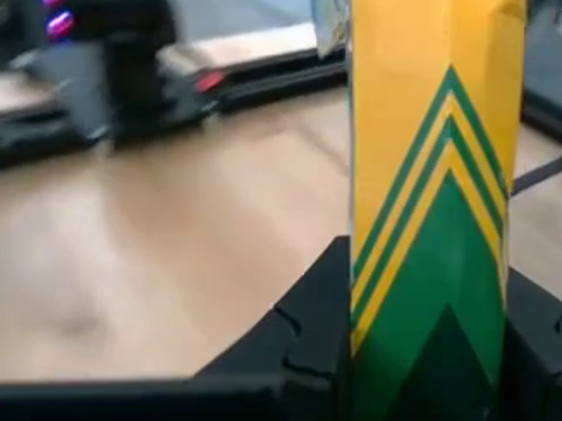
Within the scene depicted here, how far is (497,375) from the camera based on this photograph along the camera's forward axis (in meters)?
0.068

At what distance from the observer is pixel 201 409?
0.118ft

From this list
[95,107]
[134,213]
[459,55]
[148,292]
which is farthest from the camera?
[95,107]

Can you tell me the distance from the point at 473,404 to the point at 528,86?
12.00 inches

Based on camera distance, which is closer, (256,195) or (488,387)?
(488,387)

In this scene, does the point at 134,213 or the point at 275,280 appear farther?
the point at 134,213

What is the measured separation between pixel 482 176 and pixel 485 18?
1.9 cm

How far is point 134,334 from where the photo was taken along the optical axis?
37.2cm

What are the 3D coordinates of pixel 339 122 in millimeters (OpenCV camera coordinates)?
(64, -94, 592)

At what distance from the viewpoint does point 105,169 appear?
1.672ft

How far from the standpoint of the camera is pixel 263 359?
0.063 meters

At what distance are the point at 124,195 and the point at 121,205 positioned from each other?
0.044 feet

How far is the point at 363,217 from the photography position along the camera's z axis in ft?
0.229

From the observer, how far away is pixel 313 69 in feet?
2.139

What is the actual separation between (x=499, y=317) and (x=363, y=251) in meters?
0.019

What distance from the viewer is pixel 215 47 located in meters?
0.699

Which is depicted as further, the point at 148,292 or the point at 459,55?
the point at 148,292

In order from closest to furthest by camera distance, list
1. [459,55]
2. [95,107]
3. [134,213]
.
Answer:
[459,55] → [134,213] → [95,107]

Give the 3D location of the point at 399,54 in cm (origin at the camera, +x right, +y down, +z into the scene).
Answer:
(1.4, -1.9, 6.5)

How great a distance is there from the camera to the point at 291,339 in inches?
2.63

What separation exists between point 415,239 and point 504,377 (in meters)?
0.023

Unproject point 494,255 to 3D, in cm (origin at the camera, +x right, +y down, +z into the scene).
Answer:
(2.6, 0.6, 6.7)

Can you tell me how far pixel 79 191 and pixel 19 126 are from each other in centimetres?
9.4
